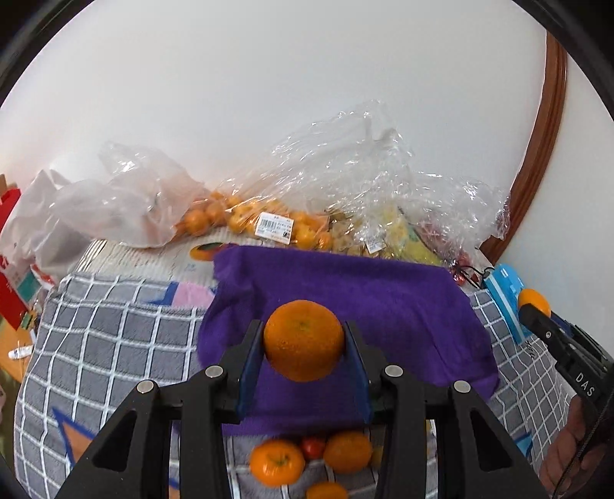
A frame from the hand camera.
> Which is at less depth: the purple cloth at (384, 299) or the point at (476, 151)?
The purple cloth at (384, 299)
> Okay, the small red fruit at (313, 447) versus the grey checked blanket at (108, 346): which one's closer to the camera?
The small red fruit
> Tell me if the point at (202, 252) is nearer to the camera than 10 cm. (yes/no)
No
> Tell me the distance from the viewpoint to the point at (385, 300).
31.0 cm
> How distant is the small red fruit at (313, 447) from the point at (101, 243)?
40.4 cm
